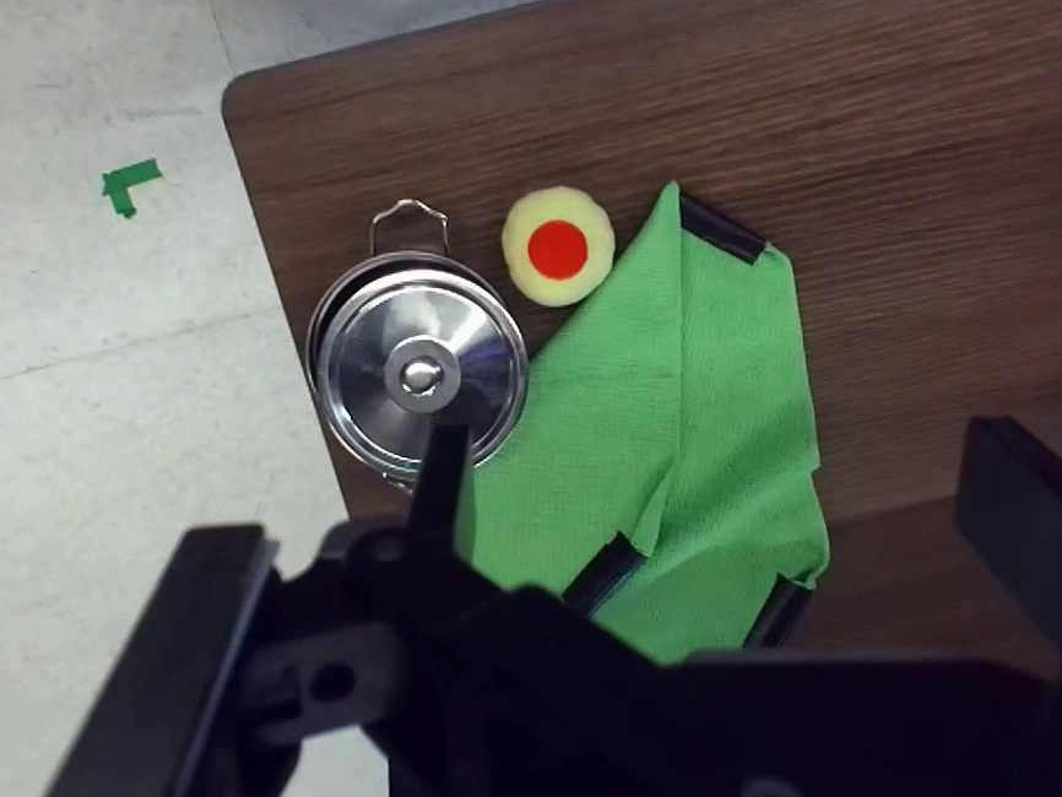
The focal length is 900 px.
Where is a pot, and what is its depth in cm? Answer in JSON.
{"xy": [413, 347], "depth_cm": 42.7}
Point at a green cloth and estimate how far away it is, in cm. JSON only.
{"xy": [659, 451], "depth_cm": 46.4}
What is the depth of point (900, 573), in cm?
49.2
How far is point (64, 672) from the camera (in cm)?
131.3
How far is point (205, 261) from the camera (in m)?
1.178
